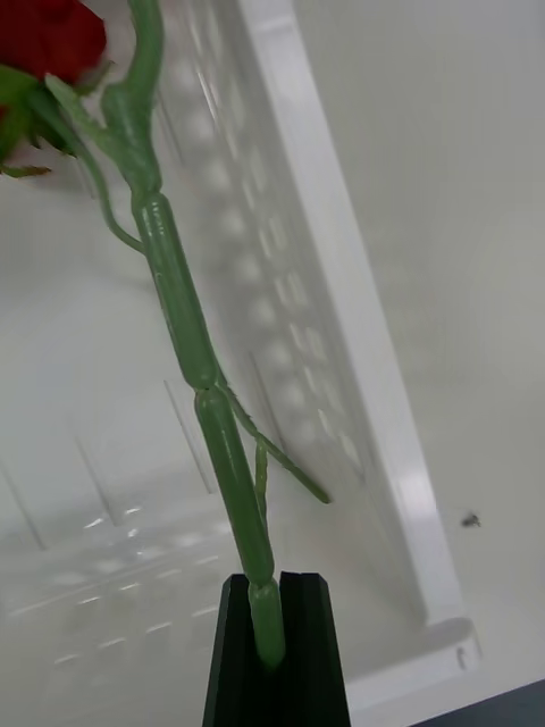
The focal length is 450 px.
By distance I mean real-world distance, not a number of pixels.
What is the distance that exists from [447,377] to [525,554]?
0.469ft

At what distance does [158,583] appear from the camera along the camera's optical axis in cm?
26.6

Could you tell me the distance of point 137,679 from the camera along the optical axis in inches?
8.24

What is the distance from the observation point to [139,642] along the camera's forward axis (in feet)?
0.759

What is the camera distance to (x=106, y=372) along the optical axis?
254 mm

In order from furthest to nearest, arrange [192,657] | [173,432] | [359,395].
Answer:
[173,432], [192,657], [359,395]

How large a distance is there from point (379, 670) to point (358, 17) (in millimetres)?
311

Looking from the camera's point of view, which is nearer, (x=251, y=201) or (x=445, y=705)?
(x=251, y=201)

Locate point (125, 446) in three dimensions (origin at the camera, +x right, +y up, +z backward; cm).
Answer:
(-8.3, -4.8, -26.3)

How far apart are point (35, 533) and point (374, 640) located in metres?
0.204

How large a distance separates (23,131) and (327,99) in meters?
0.154

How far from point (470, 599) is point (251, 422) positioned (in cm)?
20.5

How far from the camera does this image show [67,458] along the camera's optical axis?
262 millimetres

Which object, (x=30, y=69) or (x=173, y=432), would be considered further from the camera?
(x=173, y=432)

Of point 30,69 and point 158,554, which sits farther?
point 158,554

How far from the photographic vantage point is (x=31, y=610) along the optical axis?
0.266m

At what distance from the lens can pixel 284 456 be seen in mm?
265

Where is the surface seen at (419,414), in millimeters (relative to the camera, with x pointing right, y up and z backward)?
(94, -30, -276)

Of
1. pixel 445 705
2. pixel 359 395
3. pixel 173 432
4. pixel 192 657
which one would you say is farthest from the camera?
pixel 445 705

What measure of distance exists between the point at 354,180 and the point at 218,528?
220 millimetres

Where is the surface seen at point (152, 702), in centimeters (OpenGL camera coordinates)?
(-5.0, -14.9, -19.5)

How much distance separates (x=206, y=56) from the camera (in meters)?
0.219

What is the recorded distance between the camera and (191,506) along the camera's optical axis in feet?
0.890
